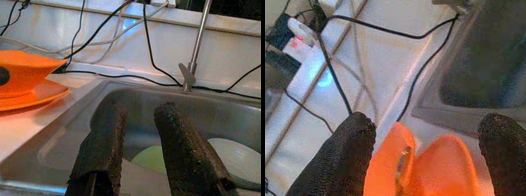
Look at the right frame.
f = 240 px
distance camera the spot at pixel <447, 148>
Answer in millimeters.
246
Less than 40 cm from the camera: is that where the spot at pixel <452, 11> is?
No.
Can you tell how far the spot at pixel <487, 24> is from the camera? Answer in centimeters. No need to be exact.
50
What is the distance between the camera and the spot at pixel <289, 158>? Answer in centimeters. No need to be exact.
52
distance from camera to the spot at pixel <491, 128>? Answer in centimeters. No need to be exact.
9
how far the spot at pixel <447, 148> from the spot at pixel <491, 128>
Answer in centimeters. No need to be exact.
16
